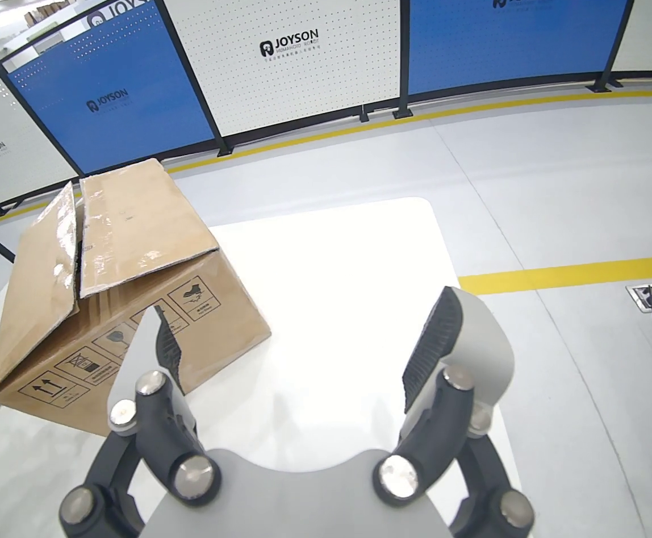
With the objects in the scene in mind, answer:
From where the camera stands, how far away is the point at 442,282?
0.380m

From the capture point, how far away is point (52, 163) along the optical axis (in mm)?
2413

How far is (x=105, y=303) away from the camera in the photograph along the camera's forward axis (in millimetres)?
238

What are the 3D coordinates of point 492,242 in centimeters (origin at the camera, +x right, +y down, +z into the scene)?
(74.5, -10.5, 124.7)

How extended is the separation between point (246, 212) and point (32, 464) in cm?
155.7

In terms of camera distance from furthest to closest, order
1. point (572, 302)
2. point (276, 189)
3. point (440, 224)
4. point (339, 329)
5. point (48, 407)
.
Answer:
point (276, 189) → point (440, 224) → point (572, 302) → point (339, 329) → point (48, 407)

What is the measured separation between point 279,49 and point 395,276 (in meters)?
2.245

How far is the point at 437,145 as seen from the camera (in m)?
1.842

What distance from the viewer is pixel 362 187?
5.554 feet

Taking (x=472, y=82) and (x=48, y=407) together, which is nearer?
(x=48, y=407)

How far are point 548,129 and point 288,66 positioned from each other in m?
1.831

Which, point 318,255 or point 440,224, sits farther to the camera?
point 440,224

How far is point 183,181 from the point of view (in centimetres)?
220.0

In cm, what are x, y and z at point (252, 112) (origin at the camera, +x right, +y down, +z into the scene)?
(-60.8, -127.5, 226.5)

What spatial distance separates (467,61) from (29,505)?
2921mm

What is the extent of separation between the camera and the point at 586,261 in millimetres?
1105

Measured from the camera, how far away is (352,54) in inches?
78.46

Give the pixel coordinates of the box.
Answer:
(118, 286)
